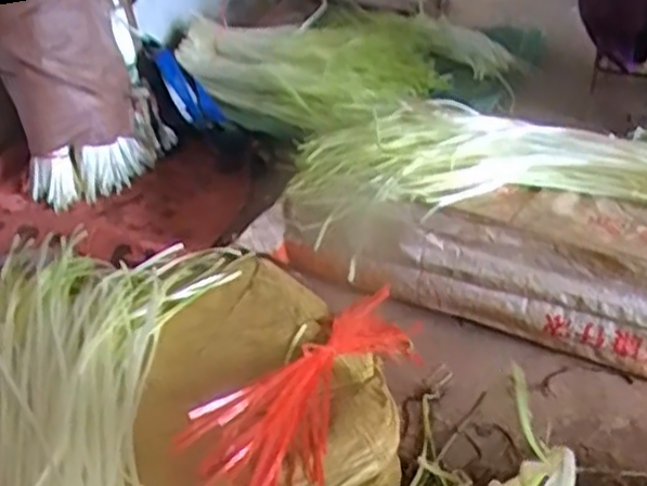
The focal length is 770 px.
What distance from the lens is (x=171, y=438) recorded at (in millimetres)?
707

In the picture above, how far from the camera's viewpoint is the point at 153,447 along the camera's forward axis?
2.325 ft

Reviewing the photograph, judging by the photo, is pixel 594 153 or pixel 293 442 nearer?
pixel 293 442

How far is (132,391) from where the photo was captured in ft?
2.546

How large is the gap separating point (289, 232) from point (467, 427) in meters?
0.387

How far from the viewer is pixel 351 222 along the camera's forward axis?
108.9 centimetres

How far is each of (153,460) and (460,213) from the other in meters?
0.527

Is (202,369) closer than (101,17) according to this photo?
Yes

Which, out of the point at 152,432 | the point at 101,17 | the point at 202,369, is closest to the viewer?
the point at 152,432

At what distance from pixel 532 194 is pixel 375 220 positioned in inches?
8.84

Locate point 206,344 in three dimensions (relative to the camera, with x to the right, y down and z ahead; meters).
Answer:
(-0.129, 0.112, 0.853)

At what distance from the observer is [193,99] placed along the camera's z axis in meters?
1.477

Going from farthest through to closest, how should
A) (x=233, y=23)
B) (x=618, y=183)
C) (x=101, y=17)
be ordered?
(x=233, y=23)
(x=101, y=17)
(x=618, y=183)

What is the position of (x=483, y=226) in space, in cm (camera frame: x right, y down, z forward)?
(21.1, -2.2, 100.8)

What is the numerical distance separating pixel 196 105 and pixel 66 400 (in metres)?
0.901

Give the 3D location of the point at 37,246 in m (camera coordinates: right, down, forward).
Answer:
(-0.376, 0.005, 1.025)

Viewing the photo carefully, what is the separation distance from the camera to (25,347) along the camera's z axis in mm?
804

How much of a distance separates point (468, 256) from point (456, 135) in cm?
17.5

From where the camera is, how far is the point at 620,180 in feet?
3.421

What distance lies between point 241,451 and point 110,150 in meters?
0.787

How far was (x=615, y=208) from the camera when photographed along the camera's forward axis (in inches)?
40.62

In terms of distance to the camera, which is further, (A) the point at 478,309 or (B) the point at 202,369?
(A) the point at 478,309

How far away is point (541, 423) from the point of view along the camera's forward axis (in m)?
0.895
